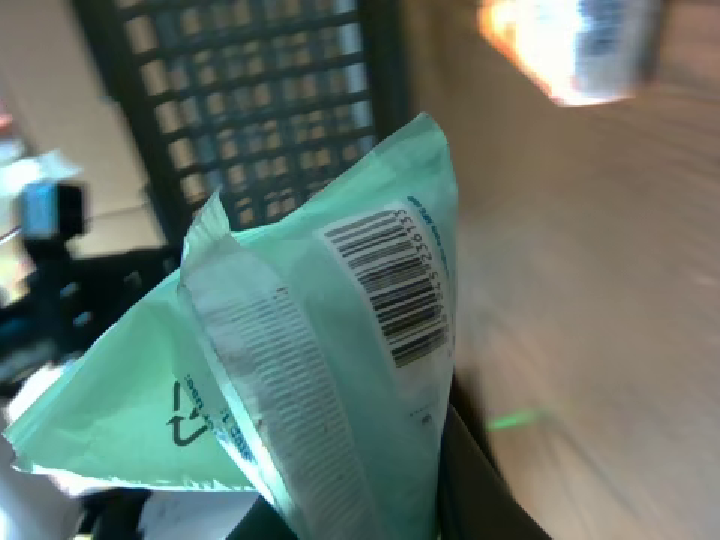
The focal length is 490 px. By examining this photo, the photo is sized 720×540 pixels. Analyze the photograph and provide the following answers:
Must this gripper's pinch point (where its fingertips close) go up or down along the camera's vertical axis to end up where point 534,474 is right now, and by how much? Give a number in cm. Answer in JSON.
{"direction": "down", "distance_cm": 11.2}

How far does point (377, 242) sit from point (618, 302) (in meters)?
0.151

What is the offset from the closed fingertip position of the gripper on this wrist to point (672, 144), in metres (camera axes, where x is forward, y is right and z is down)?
(0.045, 0.091, -0.071)

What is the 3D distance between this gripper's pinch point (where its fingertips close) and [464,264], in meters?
0.337

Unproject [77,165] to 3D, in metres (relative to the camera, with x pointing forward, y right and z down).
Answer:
(0.914, -0.530, -0.196)

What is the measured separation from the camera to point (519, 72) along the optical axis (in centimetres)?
23.0

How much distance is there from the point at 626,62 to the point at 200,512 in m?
0.549

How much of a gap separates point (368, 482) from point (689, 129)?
5.18 inches

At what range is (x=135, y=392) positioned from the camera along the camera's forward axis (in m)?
0.110

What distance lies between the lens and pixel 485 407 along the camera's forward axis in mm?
456

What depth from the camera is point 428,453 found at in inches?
2.74

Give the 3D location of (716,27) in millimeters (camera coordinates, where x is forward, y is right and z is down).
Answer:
(117, 88, -60)

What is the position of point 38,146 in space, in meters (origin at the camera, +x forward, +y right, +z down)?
(0.894, -0.590, -0.227)

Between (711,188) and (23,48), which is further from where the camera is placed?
(23,48)

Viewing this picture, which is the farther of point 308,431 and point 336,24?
point 336,24

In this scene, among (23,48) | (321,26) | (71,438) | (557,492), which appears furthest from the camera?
(23,48)

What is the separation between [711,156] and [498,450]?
36.8 cm

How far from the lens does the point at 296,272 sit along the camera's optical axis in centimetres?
7.0

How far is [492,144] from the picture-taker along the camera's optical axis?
0.289m

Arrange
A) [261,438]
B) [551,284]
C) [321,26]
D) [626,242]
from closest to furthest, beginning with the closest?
[261,438] < [626,242] < [551,284] < [321,26]

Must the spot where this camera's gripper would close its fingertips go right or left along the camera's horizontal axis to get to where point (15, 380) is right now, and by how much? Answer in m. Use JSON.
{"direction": "left", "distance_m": 0.267}

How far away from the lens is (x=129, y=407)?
11.1 centimetres

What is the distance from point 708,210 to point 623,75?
0.048m

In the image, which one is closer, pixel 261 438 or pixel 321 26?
pixel 261 438

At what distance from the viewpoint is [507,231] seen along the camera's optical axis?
0.294 m

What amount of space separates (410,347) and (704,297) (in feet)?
0.387

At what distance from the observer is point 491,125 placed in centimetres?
28.1
